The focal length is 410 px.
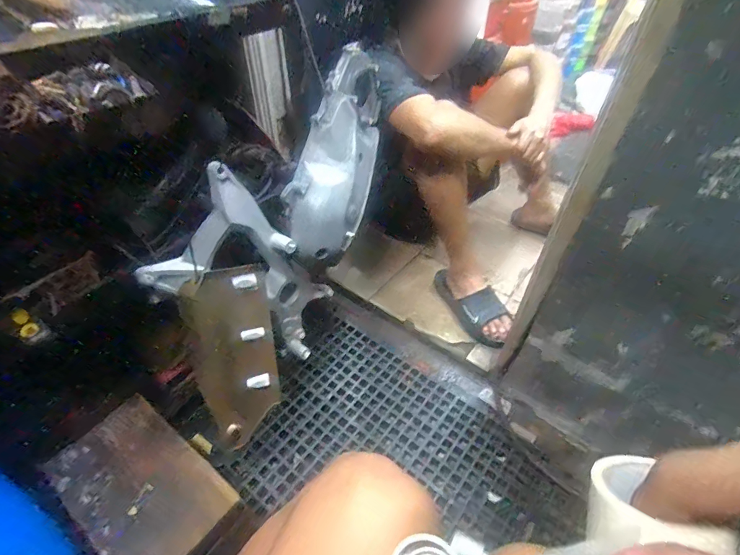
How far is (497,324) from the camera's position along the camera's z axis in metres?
1.013

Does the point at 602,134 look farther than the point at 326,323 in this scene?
No

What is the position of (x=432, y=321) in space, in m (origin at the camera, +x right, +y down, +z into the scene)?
(0.162, 0.114, 1.071)

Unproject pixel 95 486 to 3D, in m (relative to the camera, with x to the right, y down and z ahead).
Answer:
(-0.400, 0.305, 0.600)

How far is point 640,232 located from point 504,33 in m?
1.083

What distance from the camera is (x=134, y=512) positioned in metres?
0.578

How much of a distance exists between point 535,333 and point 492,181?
60.0 cm

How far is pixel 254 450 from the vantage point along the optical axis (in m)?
0.829

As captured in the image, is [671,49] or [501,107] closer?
[671,49]

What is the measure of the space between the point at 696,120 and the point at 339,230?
1.748ft

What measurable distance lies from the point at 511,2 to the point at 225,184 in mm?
1204

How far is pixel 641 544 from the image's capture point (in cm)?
14.9

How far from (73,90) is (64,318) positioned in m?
0.317

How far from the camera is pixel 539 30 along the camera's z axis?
1757 millimetres

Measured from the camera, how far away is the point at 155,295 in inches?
25.33

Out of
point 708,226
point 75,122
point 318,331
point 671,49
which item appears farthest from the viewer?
point 318,331

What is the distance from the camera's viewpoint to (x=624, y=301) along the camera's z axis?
0.648 meters

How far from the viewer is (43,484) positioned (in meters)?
0.591

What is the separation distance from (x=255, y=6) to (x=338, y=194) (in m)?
0.306

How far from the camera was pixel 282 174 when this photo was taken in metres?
0.768

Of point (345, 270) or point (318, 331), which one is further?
point (345, 270)

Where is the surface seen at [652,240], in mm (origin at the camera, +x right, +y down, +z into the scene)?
(392, -52, 571)

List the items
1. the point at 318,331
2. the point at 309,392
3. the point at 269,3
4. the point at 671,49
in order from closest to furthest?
the point at 671,49 → the point at 269,3 → the point at 309,392 → the point at 318,331
